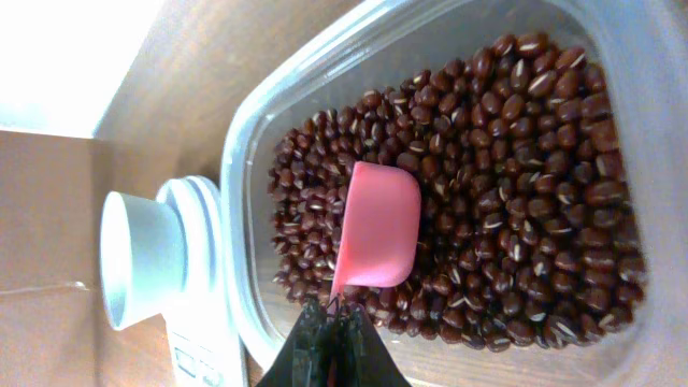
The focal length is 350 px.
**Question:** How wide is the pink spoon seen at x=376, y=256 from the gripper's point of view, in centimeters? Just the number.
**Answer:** 2.6

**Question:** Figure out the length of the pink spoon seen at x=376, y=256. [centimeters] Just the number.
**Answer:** 4.0

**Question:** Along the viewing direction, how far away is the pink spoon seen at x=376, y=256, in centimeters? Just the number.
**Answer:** 11.3

